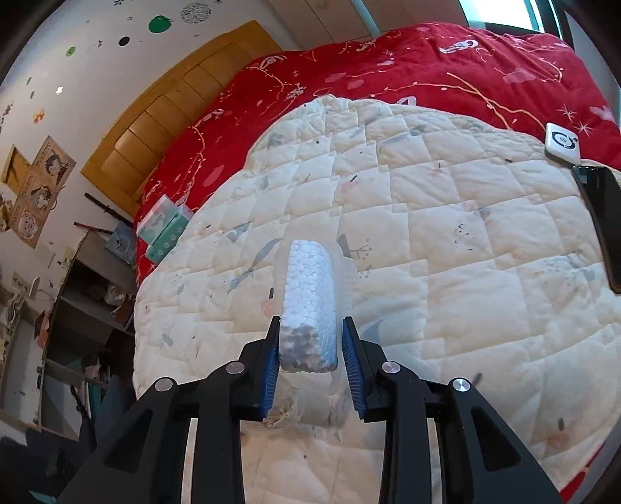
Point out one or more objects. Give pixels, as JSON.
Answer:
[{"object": "white foam block", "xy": [309, 306]}]

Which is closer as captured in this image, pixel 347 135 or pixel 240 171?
pixel 347 135

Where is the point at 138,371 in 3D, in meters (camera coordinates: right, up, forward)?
(-0.308, -0.193, 0.316)

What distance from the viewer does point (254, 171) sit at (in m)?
0.474

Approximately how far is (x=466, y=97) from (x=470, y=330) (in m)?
0.422

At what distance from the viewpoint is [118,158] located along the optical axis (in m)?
1.129

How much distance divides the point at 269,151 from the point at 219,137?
730 mm

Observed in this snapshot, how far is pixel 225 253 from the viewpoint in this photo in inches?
14.25

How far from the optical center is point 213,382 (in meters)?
0.066

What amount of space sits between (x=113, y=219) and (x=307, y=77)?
5.498 feet

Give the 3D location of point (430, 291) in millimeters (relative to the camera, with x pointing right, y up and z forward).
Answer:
(97, -22, 174)

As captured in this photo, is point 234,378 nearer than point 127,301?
Yes

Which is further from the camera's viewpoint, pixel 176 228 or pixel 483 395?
pixel 176 228

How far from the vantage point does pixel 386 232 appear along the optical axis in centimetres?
23.0

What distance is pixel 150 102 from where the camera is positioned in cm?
109.2

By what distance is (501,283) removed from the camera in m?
0.136

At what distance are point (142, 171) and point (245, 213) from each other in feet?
4.875

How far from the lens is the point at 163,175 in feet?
3.702
